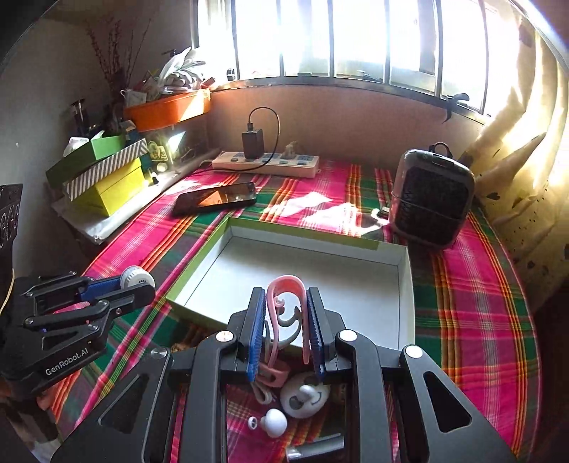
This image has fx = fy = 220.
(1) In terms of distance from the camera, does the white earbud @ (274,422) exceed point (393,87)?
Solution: No
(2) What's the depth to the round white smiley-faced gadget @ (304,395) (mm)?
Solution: Around 140 mm
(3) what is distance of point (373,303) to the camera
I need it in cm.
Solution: Around 22.2 cm
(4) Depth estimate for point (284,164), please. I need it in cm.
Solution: Around 45.7 cm
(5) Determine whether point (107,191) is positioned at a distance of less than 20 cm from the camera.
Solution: No
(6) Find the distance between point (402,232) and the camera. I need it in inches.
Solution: Around 11.4 in
